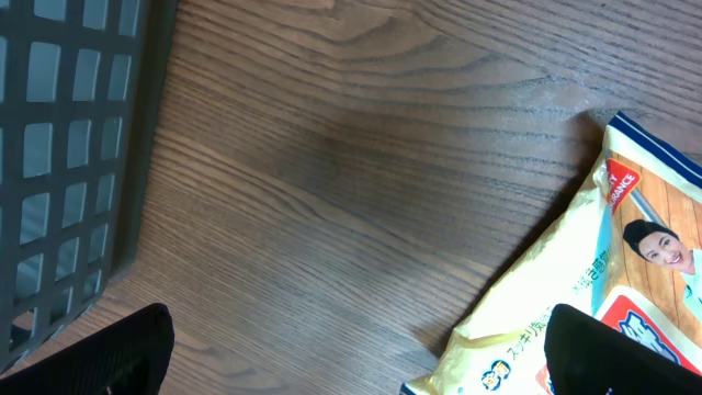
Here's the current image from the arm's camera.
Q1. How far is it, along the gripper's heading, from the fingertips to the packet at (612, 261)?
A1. 0.088 m

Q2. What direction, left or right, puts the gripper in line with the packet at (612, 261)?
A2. Right

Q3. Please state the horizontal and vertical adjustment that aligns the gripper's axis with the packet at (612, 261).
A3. Right 0.143 m and down 0.044 m

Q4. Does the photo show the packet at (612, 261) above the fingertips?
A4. Yes

